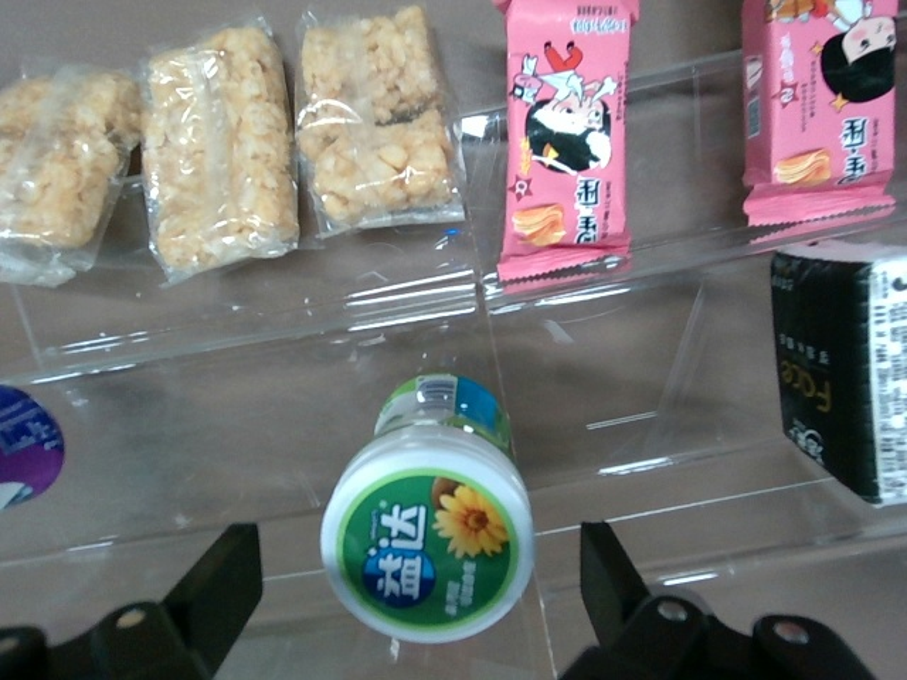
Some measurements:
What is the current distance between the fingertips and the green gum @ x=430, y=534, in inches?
0.8 in
